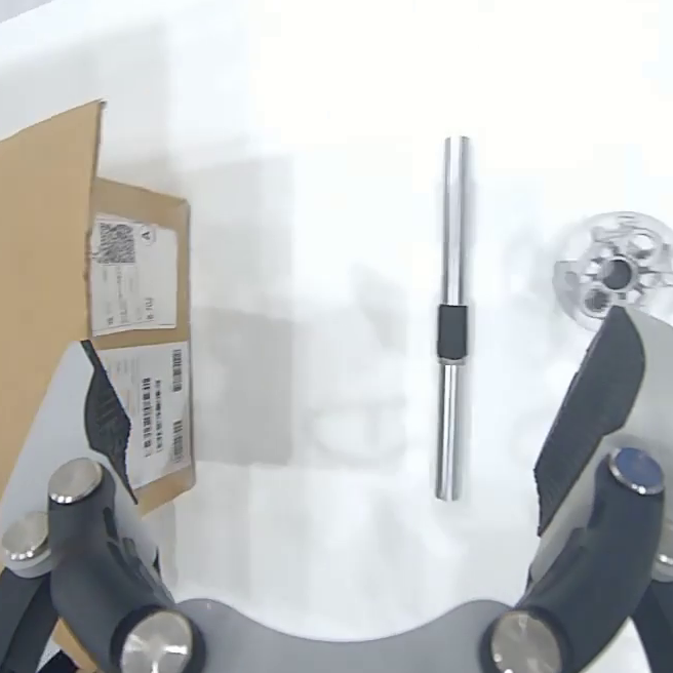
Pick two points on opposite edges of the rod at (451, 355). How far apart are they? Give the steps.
Real size ≈ 22.8 cm
Edges: (446, 501), (459, 137)
Size in pixels = √((459 - 446)² + (501 - 137)²) = 364 px
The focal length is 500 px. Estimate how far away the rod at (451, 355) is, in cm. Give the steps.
Distance = focal length · real size / size in pixels = 500 · 22.8 / 364 = 31.3 cm
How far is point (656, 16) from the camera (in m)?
0.270
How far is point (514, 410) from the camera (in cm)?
30.6
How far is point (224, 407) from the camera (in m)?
0.389
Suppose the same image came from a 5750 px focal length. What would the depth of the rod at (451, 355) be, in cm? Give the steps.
Distance = focal length · real size / size in pixels = 5750 · 22.8 / 364 = 360.2 cm
